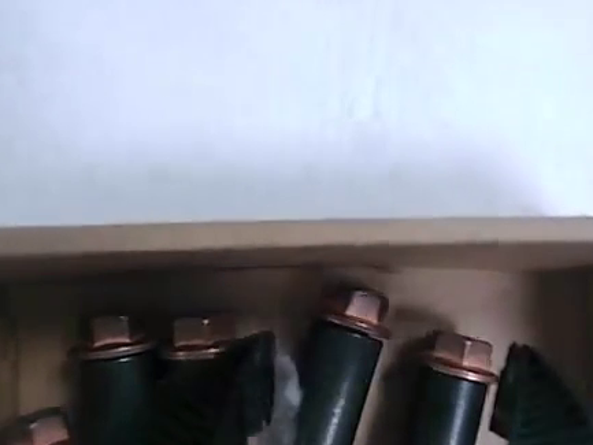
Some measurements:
The z-distance from the camera to the cardboard box located at <315, 247> is 108 millimetres.
The distance between the lens and pixel <174, 154> is 159 millimetres.
The distance between the lens and pixel <310, 264> is 145 millimetres.
In camera coordinates, pixel <385, 423> has a depth of 154 millimetres.
Of pixel <459, 229> and pixel <48, 62>, the lower depth value goes to pixel <459, 229>.
